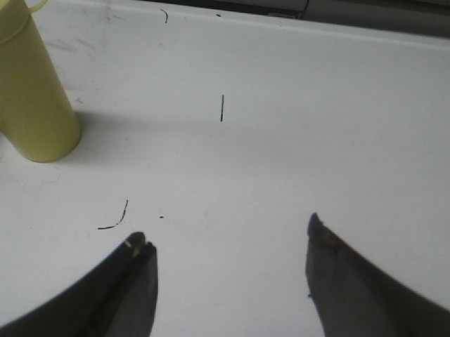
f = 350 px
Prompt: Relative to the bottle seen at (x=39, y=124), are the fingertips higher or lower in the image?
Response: The fingertips are lower in the image.

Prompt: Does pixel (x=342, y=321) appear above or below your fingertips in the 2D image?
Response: Pixel (x=342, y=321) appears below the fingertips in the 2D image.

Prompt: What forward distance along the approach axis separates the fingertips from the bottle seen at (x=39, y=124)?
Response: Around 7.4 in forward.

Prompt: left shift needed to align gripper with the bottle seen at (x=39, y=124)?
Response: yes

